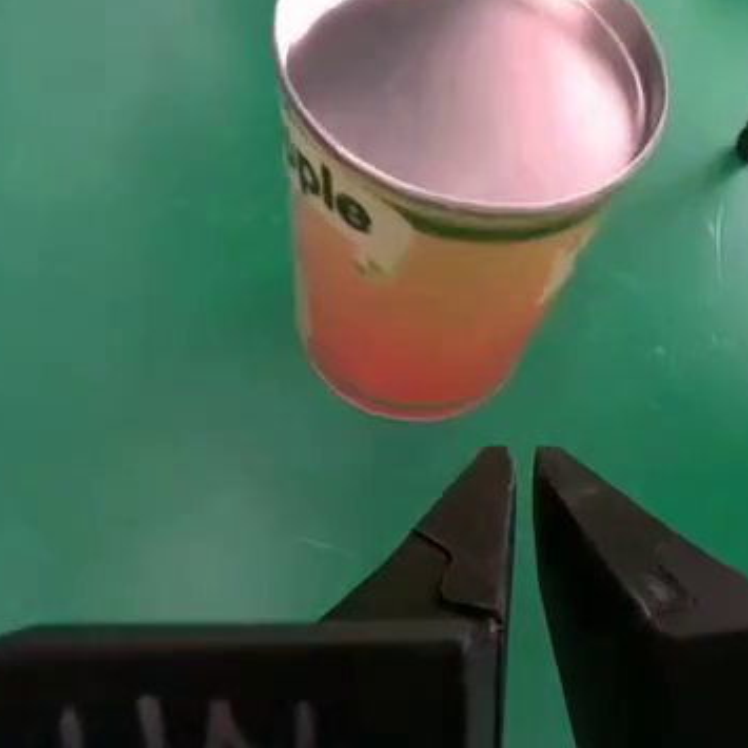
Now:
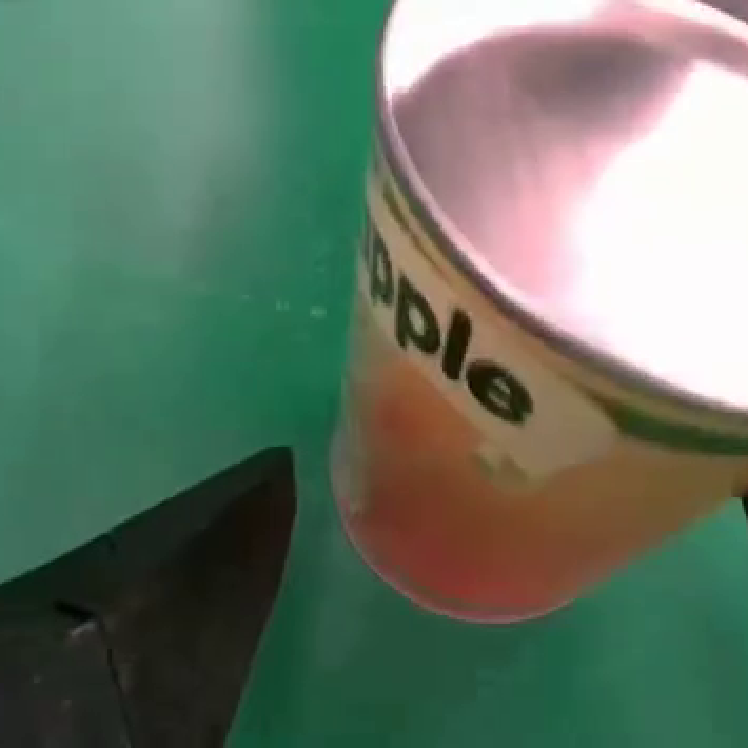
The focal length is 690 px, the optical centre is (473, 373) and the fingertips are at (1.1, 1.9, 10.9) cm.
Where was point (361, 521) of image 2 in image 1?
[315, 344]
